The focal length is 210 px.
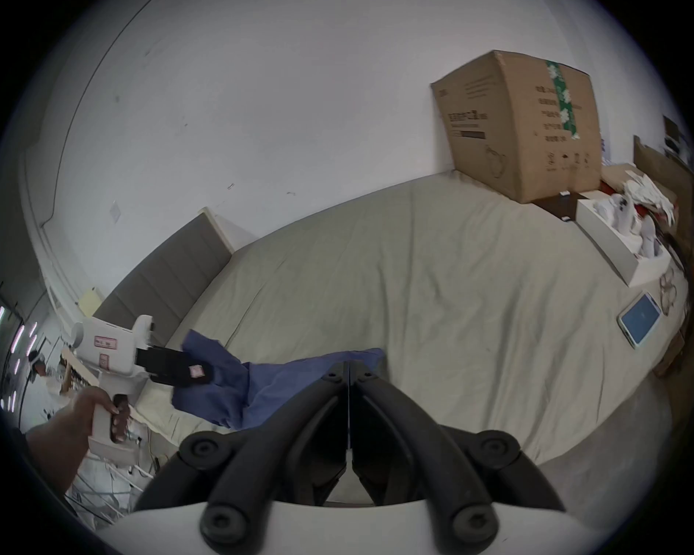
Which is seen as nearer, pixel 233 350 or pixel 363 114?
pixel 233 350

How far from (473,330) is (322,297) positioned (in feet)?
1.137

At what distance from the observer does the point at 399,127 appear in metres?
0.868

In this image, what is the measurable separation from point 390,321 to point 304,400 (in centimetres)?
31.9

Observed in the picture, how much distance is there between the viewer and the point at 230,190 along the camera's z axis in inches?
42.89

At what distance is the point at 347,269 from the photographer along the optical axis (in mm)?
562

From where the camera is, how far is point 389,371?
297mm

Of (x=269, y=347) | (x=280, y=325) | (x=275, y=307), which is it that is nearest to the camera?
(x=269, y=347)

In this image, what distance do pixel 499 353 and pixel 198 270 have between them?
130.8cm

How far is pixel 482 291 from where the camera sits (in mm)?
335

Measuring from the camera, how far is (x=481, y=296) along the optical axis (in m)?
0.327

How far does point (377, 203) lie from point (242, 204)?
0.836 meters

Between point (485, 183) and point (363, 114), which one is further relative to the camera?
point (363, 114)

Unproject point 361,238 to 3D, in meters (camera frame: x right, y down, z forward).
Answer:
(0.048, -0.127, 0.670)

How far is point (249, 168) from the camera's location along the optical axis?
101.5cm

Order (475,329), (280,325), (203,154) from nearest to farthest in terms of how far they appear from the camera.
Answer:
(475,329) < (280,325) < (203,154)

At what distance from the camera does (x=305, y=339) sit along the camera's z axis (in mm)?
418

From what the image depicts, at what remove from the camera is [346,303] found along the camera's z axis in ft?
1.491

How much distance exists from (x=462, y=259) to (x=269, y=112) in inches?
44.89

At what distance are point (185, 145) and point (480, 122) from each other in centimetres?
158.8

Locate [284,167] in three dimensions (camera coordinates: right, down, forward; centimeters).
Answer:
(-34.3, -61.0, 101.9)

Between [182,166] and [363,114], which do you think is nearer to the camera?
[363,114]

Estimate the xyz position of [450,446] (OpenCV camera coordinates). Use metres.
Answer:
(0.030, 0.049, 0.042)
